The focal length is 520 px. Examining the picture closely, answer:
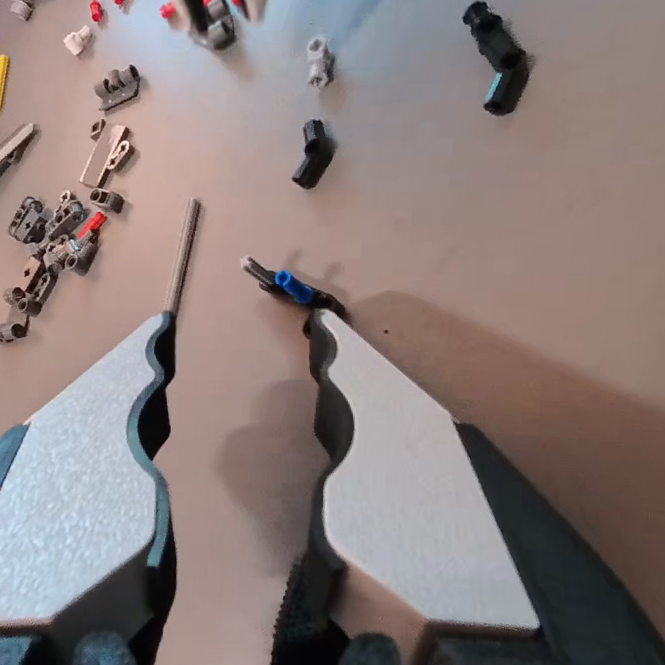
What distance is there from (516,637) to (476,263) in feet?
0.370

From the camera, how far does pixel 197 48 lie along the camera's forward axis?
0.238 meters

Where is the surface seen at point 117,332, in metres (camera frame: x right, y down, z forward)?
(-0.093, 0.000, 0.207)

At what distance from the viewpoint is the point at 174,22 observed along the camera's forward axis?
0.819 feet

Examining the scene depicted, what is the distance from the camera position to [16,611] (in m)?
0.054

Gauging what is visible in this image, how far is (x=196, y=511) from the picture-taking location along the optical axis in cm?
16.8

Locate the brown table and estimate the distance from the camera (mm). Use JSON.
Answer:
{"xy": [559, 221], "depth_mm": 155}

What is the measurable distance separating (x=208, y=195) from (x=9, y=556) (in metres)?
0.171

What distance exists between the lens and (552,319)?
14.8cm

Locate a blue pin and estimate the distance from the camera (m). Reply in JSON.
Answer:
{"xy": [286, 284], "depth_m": 0.155}

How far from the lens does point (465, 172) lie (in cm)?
17.0

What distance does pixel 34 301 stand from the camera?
227mm

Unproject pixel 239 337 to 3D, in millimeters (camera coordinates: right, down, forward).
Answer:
(-36, 2, 183)

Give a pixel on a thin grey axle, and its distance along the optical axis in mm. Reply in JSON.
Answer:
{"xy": [183, 251], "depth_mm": 200}

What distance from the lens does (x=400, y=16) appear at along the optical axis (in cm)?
19.7
